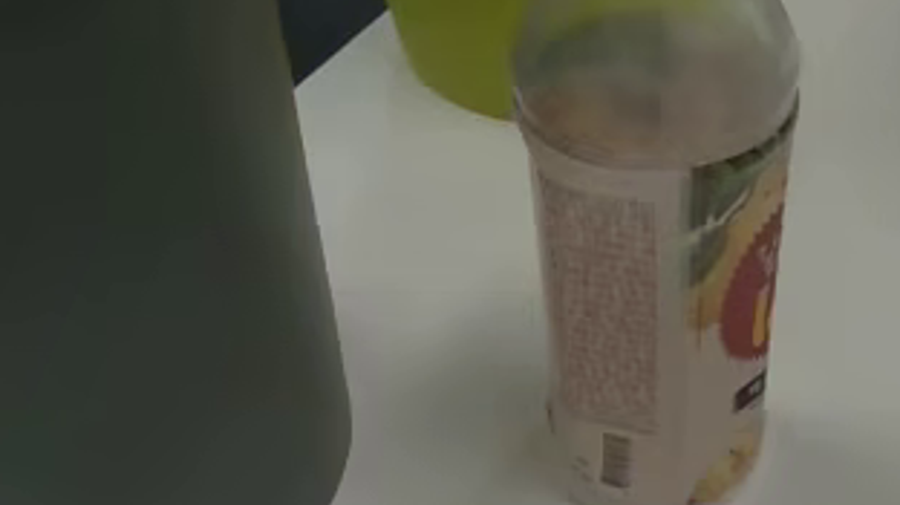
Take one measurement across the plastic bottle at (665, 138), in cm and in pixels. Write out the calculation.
Physical size ≈ 6.1 cm
Opposite edges: (526, 138), (791, 138)
Size in pixels = 791 - 526 = 265 px
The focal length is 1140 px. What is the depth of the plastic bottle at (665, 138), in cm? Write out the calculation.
Depth = focal length · physical size / size in pixels = 1140 · 6.1 / 265 = 26.2 cm
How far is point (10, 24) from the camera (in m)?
0.191
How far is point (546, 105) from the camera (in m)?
0.249
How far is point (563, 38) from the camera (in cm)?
24.2
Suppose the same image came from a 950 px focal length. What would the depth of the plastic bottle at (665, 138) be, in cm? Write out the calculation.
Depth = focal length · physical size / size in pixels = 950 · 6.1 / 265 = 21.9 cm
